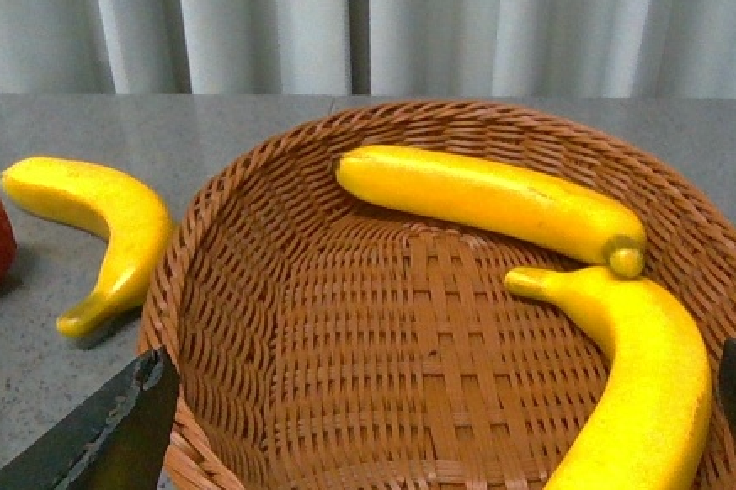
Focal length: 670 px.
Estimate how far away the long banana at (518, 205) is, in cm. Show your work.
Physical span ≈ 17.2 cm
Edges: (344, 154), (644, 242)
Span in pixels = √((644 - 344)² + (242 - 154)²) = 313 px
Distance from the camera = focal length × physical span / span in pixels = 670 × 17.2 / 313 = 36.8 cm
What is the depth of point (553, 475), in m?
0.217
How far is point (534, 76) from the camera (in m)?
0.649
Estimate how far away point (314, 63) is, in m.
0.633
